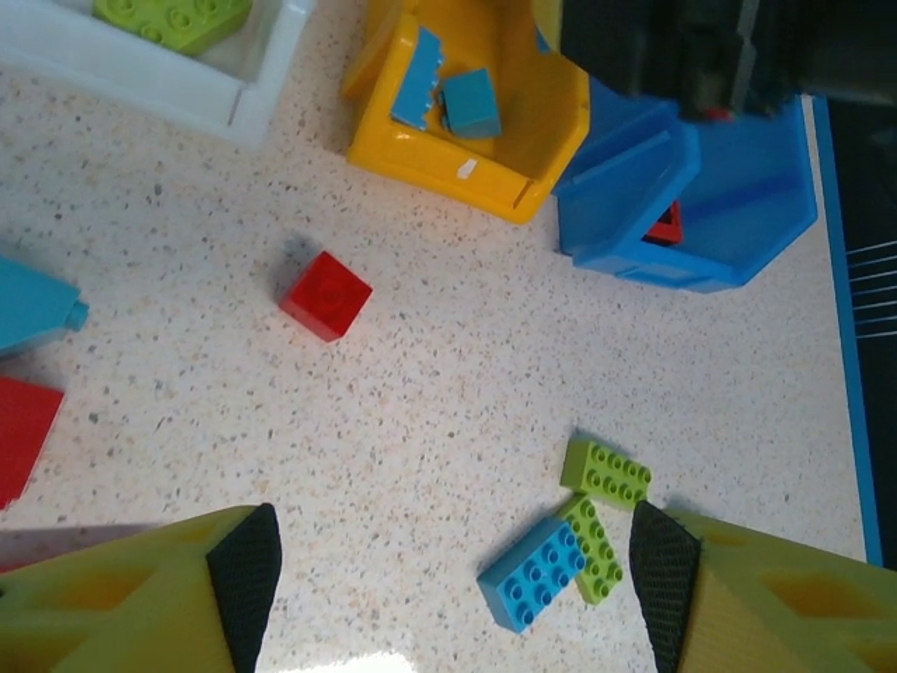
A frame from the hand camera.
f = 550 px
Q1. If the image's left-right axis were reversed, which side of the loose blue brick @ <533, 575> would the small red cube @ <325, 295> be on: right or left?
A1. Right

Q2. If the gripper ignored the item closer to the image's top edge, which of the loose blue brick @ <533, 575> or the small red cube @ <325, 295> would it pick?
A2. The loose blue brick

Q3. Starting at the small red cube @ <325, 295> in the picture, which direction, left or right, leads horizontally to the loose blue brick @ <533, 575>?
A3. Right

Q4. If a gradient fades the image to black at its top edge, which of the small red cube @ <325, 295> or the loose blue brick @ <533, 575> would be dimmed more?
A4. The small red cube

